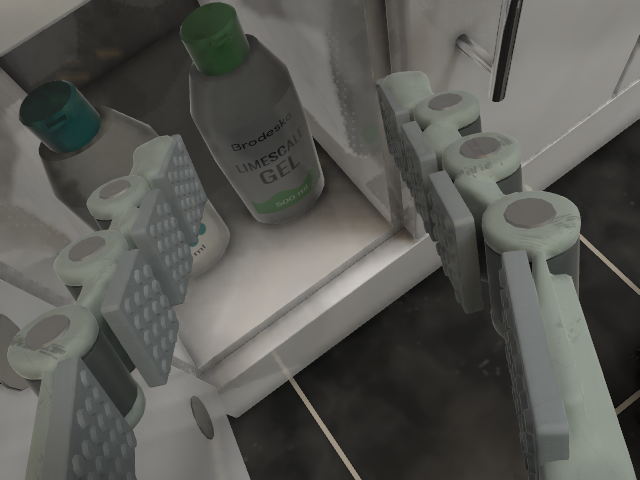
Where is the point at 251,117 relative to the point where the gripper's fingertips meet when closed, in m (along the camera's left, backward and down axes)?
(0.036, -0.223, -0.062)

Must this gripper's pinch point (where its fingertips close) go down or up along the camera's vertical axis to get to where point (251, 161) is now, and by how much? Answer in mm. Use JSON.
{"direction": "up", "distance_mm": 38}

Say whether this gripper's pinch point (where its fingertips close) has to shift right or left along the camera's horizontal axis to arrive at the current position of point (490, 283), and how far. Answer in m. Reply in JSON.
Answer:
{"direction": "right", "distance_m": 0.037}

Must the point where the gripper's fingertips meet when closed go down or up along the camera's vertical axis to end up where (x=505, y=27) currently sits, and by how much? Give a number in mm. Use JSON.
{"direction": "up", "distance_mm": 76}

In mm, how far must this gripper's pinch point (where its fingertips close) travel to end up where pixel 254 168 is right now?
273

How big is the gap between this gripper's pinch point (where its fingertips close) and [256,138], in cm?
24.9

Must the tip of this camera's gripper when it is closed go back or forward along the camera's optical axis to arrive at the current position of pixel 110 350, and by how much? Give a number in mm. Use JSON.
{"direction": "back", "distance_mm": 45}

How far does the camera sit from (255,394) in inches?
21.21

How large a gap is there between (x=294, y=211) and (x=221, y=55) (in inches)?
7.33

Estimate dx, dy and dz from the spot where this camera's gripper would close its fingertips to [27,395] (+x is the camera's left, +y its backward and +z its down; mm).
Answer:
(99, -61, 74)

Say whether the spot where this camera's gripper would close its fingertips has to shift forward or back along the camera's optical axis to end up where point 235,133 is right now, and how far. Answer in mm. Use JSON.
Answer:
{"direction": "forward", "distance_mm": 229}

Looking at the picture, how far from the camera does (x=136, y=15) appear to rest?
585 millimetres

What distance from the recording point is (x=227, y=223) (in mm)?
516

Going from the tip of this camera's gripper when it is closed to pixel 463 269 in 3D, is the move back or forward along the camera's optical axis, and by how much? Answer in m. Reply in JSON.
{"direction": "back", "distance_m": 0.046}

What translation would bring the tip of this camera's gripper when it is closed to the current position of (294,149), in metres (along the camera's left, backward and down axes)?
(0.011, -0.276, -0.049)

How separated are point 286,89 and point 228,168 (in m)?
0.07

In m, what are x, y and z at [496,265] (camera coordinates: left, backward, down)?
(-0.029, -0.093, 0.004)

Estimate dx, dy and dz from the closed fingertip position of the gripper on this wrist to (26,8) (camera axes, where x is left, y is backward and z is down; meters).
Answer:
(0.073, -0.011, -0.047)

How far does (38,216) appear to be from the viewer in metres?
0.34

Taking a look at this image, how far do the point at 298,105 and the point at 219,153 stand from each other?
2.55 inches
